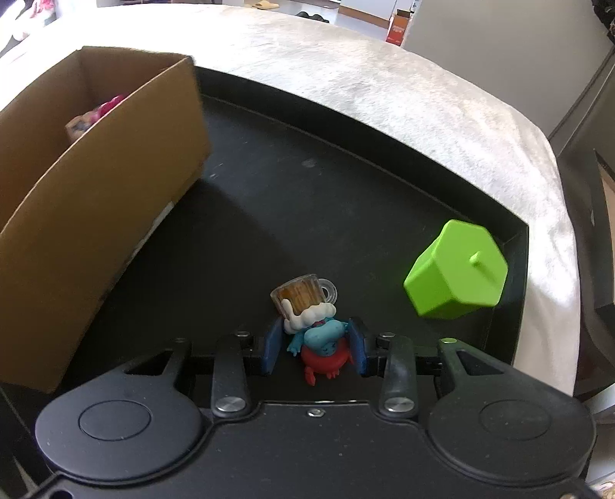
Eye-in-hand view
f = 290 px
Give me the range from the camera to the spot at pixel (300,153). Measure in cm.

22.9

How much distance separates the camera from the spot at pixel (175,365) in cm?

7.1

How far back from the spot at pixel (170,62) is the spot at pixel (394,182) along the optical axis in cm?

10.8

